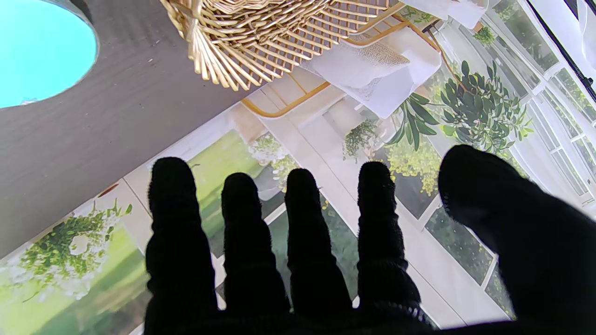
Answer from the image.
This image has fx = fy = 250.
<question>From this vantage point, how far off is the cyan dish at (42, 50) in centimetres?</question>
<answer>In camera coordinates, the cyan dish at (42, 50) has a depth of 15.4 cm.</answer>
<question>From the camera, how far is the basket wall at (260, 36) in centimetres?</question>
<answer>The depth of the basket wall at (260, 36) is 25.3 cm.</answer>
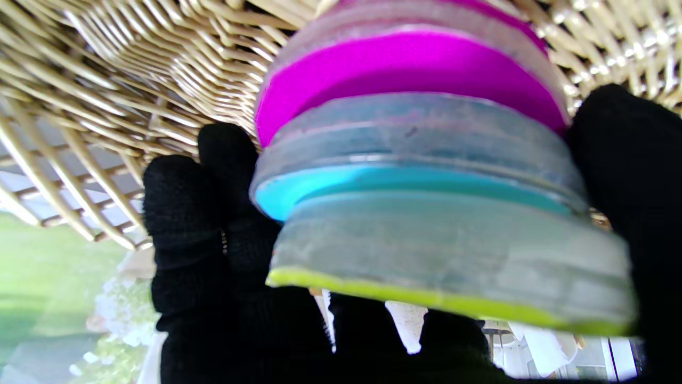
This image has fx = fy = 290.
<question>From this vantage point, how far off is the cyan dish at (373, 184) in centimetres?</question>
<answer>In camera coordinates, the cyan dish at (373, 184) has a depth of 5.7 cm.</answer>
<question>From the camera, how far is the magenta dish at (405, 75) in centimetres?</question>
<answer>The depth of the magenta dish at (405, 75) is 5.9 cm.</answer>
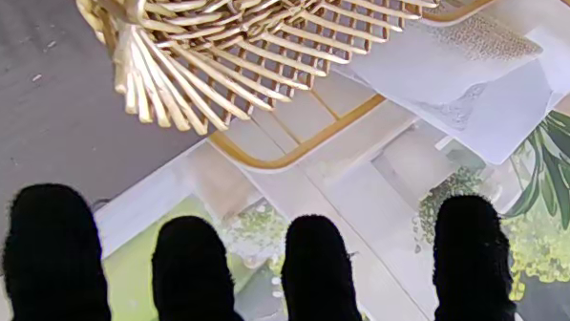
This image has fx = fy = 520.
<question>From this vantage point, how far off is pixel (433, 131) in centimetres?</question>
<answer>In camera coordinates, pixel (433, 131) has a depth of 55.4 cm.</answer>
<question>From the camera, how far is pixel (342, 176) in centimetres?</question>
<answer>The depth of pixel (342, 176) is 52.0 cm.</answer>
